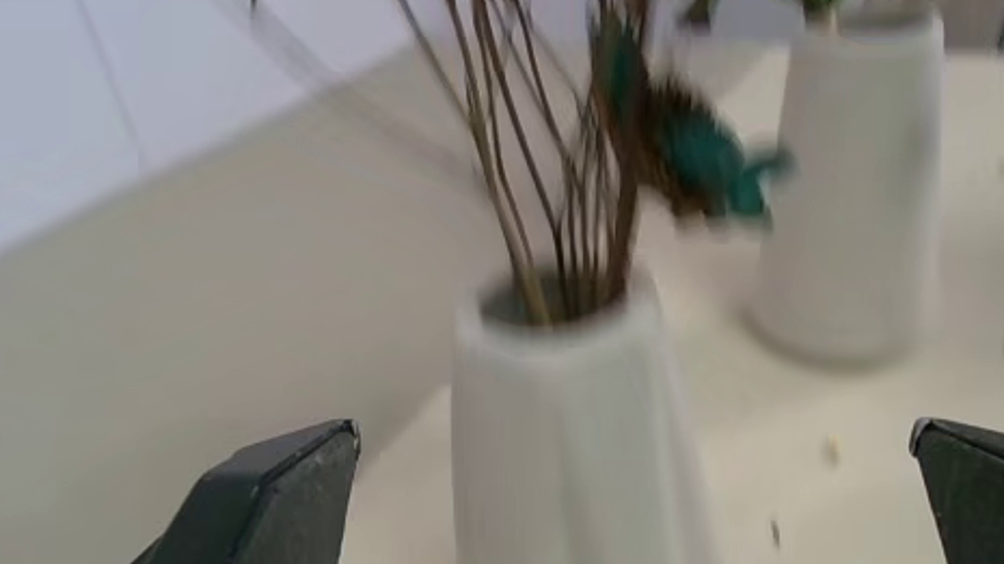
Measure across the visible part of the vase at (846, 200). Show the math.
True size ≈ 13.9 cm
Edges: (841, 362), (852, 16)
Apparent size = √((852 - 841)² + (362 - 16)²) = 346 px
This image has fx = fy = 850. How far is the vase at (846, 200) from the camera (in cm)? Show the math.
Depth = focal length × true size / apparent size = 850 × 13.9 / 346 = 34.1 cm
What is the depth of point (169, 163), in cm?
68.1
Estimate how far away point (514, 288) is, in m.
0.179
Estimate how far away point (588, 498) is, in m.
0.157
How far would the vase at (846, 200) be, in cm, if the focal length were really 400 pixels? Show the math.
Depth = focal length × true size / apparent size = 400 × 13.9 / 346 = 16.1 cm
